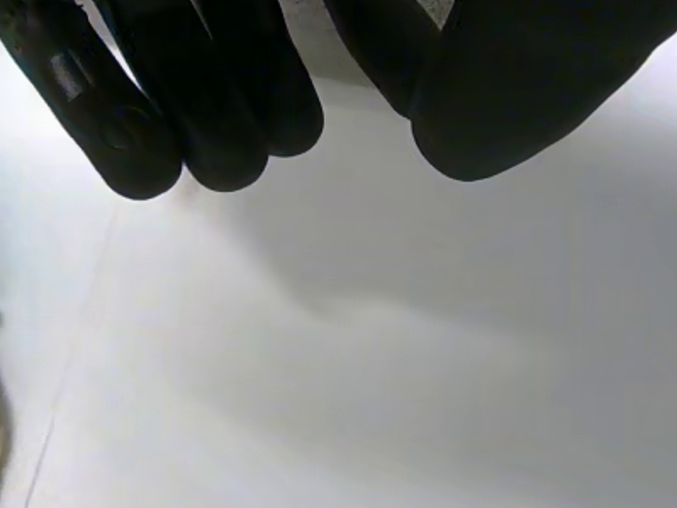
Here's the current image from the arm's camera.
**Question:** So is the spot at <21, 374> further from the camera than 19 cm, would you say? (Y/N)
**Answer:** Y

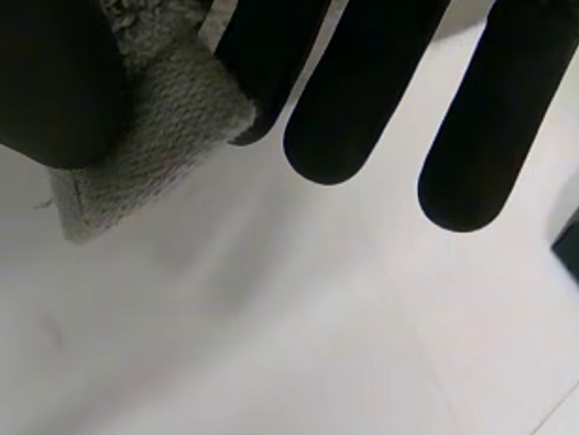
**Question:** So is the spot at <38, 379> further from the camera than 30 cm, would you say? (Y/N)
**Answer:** N

